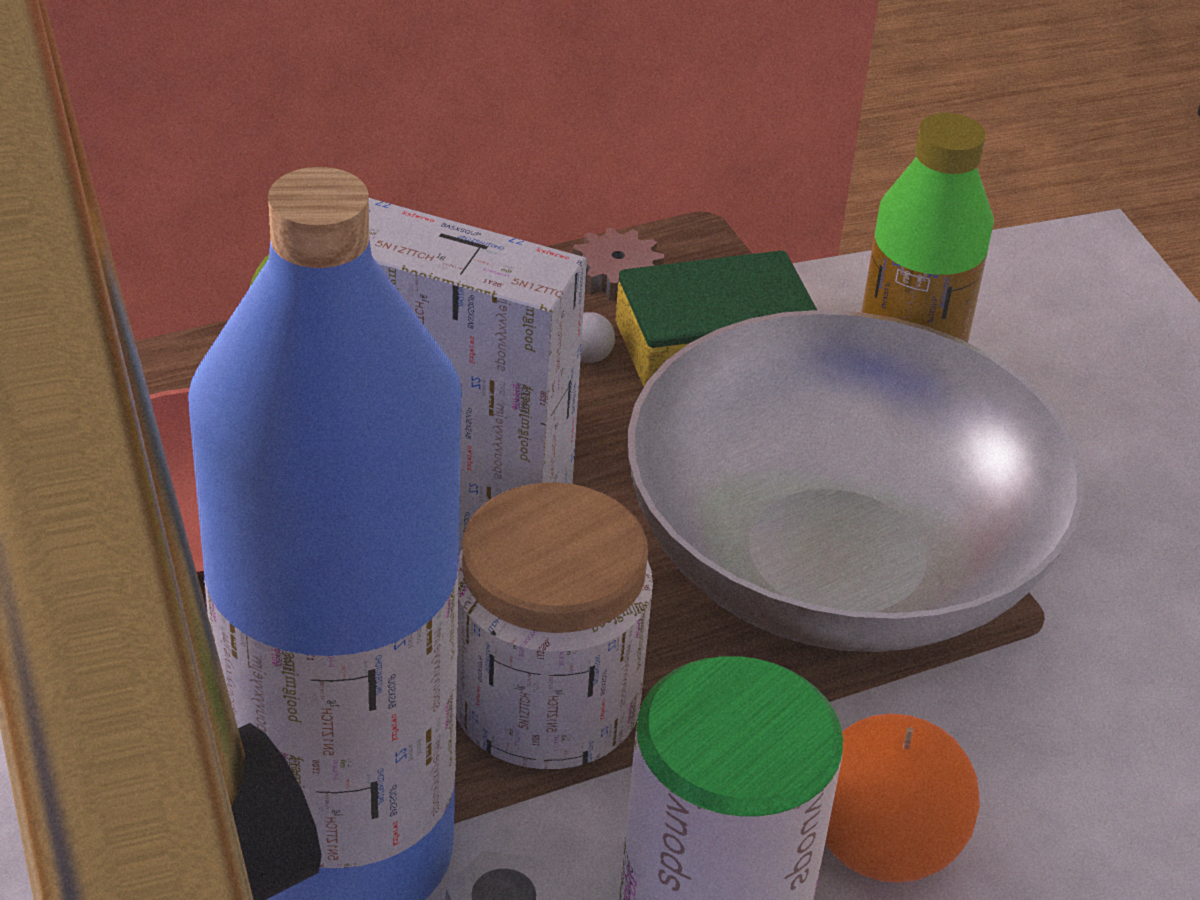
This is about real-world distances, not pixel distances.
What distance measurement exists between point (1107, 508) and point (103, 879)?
0.708 m

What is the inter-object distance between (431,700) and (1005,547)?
32.2cm

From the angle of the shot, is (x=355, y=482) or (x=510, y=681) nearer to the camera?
(x=355, y=482)

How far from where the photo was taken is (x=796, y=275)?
43.52 inches

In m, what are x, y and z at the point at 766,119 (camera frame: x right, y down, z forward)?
(0.116, -0.230, 1.538)

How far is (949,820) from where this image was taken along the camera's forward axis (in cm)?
83.9

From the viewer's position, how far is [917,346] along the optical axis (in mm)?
1035

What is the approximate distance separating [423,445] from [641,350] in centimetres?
39.3

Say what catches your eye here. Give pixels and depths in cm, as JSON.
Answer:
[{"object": "bowl", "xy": [853, 478], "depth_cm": 103.7}]

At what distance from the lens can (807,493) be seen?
103.0 cm

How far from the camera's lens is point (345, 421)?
68.0cm

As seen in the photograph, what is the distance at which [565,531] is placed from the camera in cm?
87.0

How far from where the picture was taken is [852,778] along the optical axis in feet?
2.765

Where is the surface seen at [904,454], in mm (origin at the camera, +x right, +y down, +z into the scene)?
(144, 2, 1039)

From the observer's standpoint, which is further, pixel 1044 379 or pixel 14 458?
pixel 1044 379

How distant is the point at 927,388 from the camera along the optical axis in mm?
1039

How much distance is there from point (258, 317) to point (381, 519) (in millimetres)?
75

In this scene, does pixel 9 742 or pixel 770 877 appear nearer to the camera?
pixel 9 742
